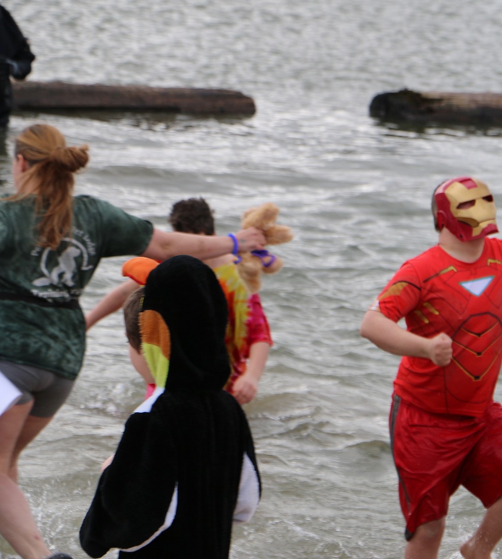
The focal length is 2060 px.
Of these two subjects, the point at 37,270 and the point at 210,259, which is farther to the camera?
the point at 210,259

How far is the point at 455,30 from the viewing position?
200 ft

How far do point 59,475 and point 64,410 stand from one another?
204cm

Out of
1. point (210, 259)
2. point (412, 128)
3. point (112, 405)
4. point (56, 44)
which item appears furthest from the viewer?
point (56, 44)

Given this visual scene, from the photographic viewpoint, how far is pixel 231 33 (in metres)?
52.8

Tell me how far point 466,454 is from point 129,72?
34.1 metres

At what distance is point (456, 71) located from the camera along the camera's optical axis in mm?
49126

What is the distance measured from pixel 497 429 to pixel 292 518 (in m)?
2.83

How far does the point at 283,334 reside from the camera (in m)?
17.1

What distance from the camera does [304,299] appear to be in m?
19.0

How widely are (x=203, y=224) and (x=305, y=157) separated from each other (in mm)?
20039

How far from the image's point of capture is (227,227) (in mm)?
22002

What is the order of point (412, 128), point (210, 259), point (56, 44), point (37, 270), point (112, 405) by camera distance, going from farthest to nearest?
point (56, 44) → point (412, 128) → point (112, 405) → point (210, 259) → point (37, 270)

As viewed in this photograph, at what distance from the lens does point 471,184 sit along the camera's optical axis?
8.43 meters

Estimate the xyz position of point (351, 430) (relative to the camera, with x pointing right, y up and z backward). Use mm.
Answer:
(656, -987, -13464)

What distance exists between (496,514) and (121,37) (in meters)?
41.1

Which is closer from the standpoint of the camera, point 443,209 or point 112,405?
point 443,209

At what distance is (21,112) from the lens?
30540 mm

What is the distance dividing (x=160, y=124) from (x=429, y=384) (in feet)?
79.6

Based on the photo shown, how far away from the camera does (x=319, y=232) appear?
23.1 metres

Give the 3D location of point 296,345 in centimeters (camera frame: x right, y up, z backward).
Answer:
(37, -54, -1673)

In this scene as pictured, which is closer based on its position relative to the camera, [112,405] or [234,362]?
[234,362]

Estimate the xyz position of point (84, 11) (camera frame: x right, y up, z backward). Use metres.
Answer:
(-4.36, 7.03, -53.94)
